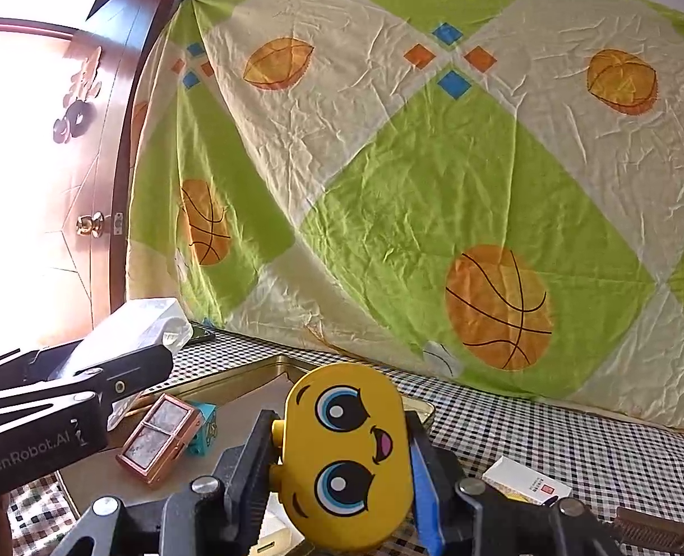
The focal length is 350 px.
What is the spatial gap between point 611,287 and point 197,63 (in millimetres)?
847

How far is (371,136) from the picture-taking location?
0.464 m

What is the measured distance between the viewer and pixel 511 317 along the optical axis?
1.328ft

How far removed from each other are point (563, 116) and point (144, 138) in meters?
0.771

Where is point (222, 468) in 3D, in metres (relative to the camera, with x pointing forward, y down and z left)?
(0.078, 0.050, 0.032)

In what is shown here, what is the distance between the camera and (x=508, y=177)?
1.304 ft

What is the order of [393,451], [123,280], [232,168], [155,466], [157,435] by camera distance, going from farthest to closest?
[123,280] > [232,168] > [157,435] > [155,466] > [393,451]

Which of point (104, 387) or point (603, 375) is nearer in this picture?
point (104, 387)

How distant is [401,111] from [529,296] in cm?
30.5

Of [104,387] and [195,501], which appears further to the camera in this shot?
[104,387]

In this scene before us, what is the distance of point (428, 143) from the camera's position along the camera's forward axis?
0.435m

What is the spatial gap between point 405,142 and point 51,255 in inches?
43.63

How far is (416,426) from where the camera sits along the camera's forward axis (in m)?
0.097

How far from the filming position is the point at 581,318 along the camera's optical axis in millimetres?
366

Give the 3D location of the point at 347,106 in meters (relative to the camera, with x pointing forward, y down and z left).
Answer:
(0.475, -0.261, -0.010)

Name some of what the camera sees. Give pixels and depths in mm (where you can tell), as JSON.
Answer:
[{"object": "yellow face toy", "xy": [346, 455], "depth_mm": 88}, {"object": "checked table", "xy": [613, 505]}]

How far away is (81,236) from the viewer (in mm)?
738

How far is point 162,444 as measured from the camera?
0.203 metres
